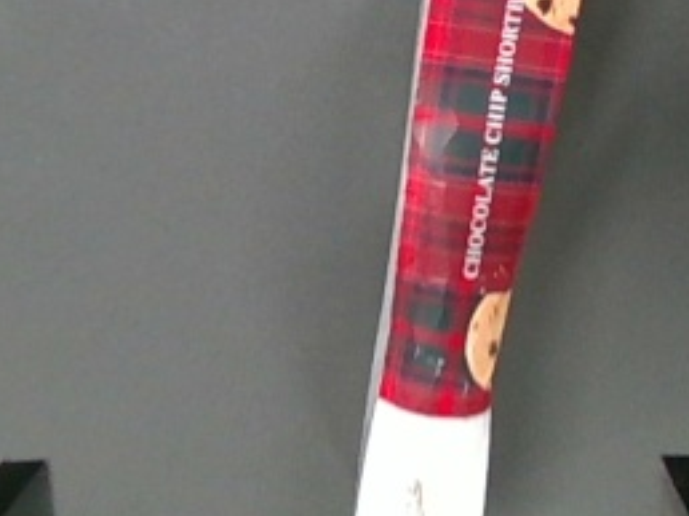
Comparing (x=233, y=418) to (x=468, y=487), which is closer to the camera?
(x=468, y=487)

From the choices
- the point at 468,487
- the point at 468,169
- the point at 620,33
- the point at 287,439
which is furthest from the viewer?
the point at 287,439

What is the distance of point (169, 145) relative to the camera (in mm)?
368

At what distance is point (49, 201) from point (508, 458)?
199 millimetres

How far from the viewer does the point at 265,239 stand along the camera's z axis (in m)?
0.380

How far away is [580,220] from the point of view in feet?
1.232

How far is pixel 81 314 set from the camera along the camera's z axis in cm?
39.3

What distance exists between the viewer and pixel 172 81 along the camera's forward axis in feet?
1.178

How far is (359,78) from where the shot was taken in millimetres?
355

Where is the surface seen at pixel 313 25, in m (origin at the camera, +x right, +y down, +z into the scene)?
(-0.010, -0.080, 0.349)

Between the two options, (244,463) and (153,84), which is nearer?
(153,84)

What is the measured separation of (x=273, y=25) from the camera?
350 mm

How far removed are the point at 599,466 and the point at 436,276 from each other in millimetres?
169

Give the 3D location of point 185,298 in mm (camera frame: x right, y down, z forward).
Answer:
(-57, 14, 390)

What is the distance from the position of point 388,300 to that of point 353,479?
0.455 feet

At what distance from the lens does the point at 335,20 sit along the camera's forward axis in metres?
0.348

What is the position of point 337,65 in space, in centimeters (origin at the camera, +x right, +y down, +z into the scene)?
(-0.2, -6.7, 35.4)

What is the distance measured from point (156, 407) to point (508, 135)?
0.198 metres

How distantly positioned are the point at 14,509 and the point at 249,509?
0.289 meters

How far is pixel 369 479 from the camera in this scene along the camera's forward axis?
1.035 feet

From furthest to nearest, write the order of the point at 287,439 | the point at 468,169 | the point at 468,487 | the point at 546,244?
the point at 287,439 > the point at 546,244 > the point at 468,487 > the point at 468,169

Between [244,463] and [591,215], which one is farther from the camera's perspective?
[244,463]

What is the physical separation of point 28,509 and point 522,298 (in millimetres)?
263
